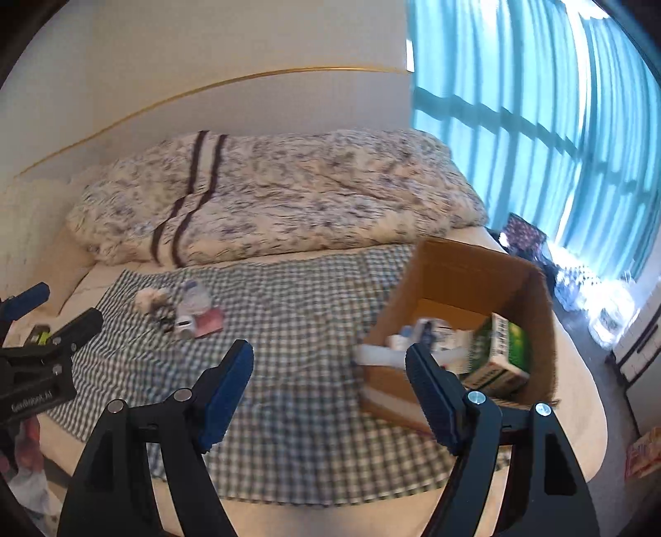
Query: Going by depth from the camera, is the spot at (455, 196) the nearer one relative to the box located at (475, 288)?
Result: No
Query: Please estimate how far the spot at (139, 280) lies from the box located at (475, 288). Use centimeters.
Result: ~88.8 centimeters
Query: The spot at (342, 314) — depth, in centimeters?
Result: ~49.5 centimeters
